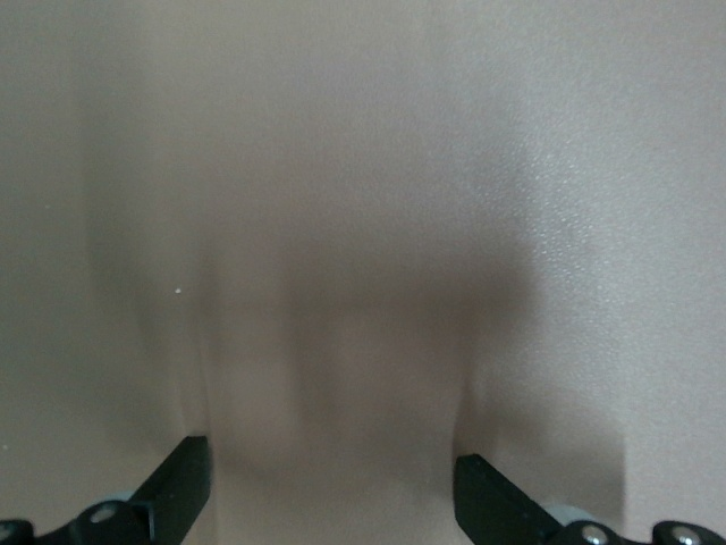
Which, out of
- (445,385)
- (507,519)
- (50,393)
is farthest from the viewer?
(50,393)

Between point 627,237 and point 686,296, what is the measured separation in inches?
0.84

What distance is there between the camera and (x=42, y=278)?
0.150m

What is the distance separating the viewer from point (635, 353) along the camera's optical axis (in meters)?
0.116

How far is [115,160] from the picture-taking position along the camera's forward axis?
0.462 ft

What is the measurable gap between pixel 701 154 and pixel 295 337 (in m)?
0.119

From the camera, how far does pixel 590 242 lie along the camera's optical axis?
4.57 inches

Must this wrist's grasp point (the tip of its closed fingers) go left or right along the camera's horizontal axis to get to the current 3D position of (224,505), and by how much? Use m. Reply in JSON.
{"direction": "left", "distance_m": 0.036}

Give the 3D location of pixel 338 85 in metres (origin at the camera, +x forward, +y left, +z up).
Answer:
(0.125, 0.008, 0.055)

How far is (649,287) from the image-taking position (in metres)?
0.114

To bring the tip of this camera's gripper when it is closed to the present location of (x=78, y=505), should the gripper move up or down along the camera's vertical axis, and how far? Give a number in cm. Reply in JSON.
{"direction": "down", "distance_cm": 1.9}

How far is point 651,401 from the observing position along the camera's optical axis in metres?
0.116

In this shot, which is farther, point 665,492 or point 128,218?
point 128,218

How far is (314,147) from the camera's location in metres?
0.128

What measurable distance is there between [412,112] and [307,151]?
32mm

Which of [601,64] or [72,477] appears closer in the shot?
[601,64]

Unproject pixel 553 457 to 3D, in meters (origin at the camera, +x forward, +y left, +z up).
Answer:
(0.122, -0.052, -0.050)

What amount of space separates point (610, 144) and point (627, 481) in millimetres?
91

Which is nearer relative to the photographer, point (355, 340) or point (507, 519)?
point (507, 519)

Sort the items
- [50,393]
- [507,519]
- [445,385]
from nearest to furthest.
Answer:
[507,519], [445,385], [50,393]

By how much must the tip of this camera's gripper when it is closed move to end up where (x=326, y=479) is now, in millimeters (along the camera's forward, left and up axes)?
(-29, 2, 0)

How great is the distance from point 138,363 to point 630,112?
0.163 meters

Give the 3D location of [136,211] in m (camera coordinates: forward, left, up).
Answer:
(0.141, 0.074, 0.021)

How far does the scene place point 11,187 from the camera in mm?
149

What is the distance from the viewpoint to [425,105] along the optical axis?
121 mm

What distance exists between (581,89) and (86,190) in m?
0.152

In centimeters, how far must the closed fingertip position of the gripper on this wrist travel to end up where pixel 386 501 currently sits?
3.6
